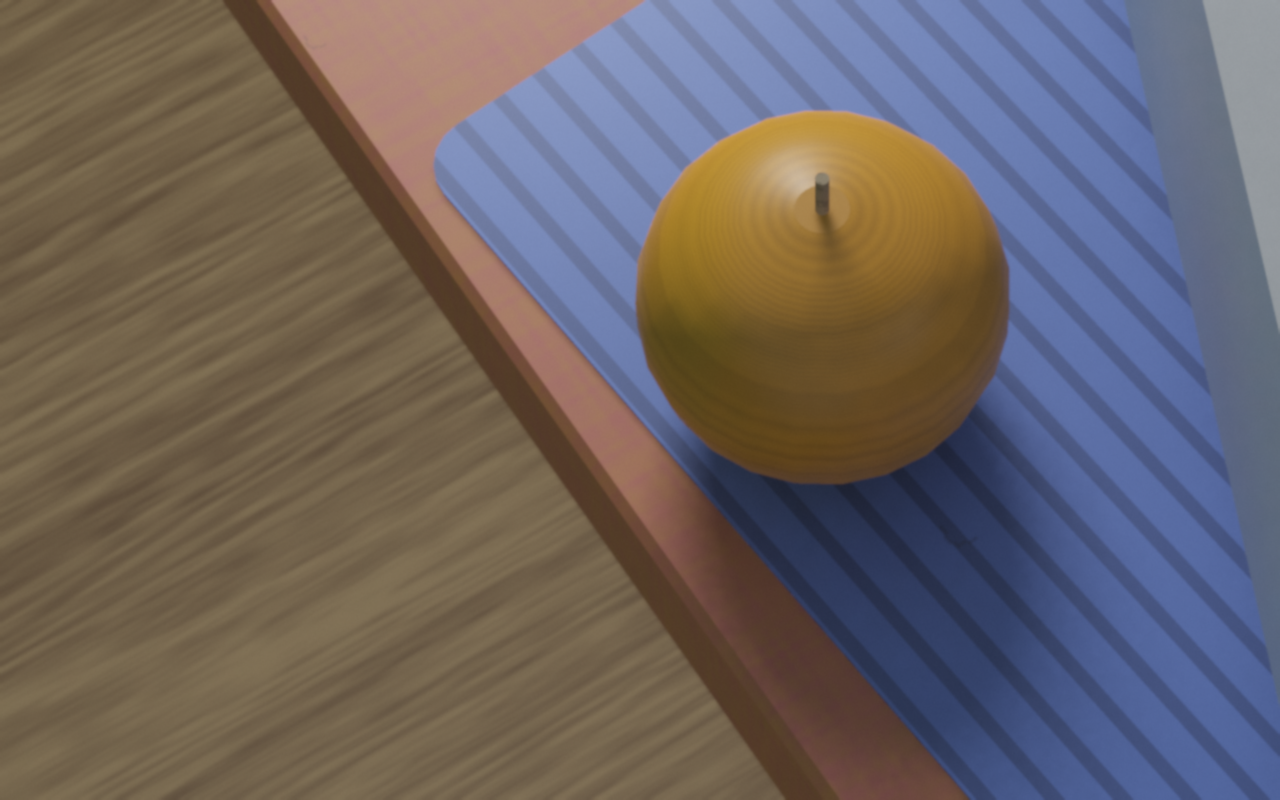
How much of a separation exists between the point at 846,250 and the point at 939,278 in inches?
0.68

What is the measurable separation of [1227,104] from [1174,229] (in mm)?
77

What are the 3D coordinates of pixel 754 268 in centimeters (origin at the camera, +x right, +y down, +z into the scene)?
(2.0, -2.3, 74.1)

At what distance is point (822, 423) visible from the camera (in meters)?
0.745

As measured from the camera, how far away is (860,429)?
747 millimetres

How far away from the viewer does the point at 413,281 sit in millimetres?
1735

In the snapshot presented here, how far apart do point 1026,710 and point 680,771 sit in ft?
2.857

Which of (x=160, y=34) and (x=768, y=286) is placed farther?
(x=160, y=34)

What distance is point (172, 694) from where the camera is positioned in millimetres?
1652

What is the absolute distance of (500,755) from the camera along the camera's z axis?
5.363 feet

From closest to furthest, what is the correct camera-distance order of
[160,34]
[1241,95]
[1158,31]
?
1. [1241,95]
2. [1158,31]
3. [160,34]

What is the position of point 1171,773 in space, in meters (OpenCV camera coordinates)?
(0.094, 0.066, 0.757)

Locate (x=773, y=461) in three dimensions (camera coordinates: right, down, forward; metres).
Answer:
(0.024, 0.011, 0.757)

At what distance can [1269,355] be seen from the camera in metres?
0.725

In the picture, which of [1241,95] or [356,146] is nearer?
[1241,95]

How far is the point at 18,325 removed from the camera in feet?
5.684

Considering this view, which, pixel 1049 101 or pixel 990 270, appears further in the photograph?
pixel 1049 101

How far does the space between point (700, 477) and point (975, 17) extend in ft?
0.371

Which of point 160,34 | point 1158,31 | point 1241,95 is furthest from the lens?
point 160,34

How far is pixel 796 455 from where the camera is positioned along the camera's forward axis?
75.2 cm

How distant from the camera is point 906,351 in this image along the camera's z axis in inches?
29.17

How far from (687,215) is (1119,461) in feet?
0.318

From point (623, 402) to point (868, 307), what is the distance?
75 millimetres
